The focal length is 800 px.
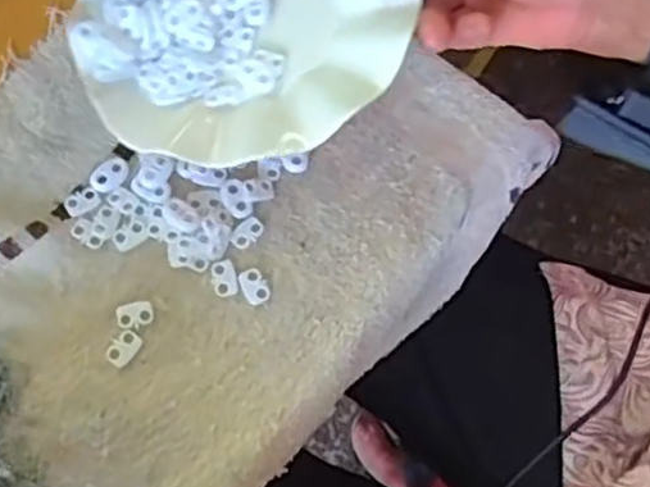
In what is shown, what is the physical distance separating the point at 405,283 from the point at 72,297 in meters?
0.174

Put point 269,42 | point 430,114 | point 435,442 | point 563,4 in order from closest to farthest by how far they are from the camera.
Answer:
point 563,4 → point 269,42 → point 430,114 → point 435,442

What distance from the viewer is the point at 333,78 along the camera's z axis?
40.5cm

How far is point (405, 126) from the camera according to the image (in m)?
0.458

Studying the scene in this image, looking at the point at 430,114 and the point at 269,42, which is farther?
the point at 430,114

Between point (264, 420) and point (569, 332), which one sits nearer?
point (264, 420)

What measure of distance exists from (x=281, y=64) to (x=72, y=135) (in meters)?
0.124

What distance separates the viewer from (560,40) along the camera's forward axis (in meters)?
0.401

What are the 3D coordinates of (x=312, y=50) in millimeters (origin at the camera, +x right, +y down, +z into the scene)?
(-7, -102, 415)

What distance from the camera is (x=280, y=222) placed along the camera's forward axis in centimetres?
43.1

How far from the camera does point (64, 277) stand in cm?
40.7

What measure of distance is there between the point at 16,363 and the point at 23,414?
26 millimetres

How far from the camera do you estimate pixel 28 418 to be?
1.259 feet

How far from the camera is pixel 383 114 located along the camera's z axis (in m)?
0.459

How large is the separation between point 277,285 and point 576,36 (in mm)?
193

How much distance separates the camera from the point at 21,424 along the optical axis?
0.382 metres

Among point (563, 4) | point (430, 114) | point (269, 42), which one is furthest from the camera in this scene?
point (430, 114)

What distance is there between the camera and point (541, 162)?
48.6 cm

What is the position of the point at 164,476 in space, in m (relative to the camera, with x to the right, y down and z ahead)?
(-0.077, 0.110, 0.384)

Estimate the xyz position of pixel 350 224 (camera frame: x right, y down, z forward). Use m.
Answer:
(0.013, -0.011, 0.434)

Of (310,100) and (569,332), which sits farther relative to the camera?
(569,332)

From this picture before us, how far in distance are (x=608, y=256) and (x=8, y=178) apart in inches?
30.11

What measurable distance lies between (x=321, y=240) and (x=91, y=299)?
125 millimetres
